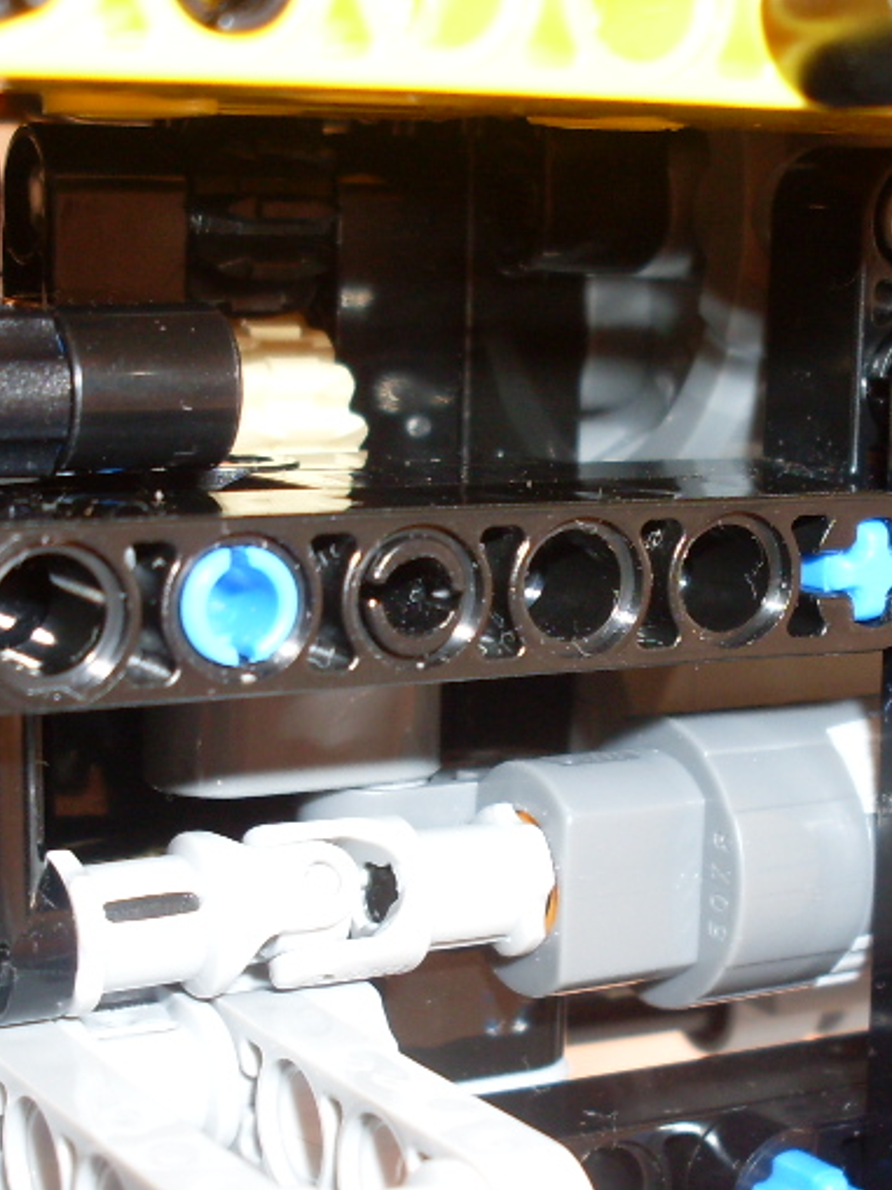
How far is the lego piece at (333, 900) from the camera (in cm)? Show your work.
Edge pixels: (74, 928), (555, 875)
True size ≈ 2.3 cm
Size in pixels = sqrt((555 - 74)^2 + (928 - 875)^2) = 484 px
Focal length ≈ 2630 px
Depth = focal length * true size / size in pixels = 2630 * 2.3 / 484 = 12.5 cm
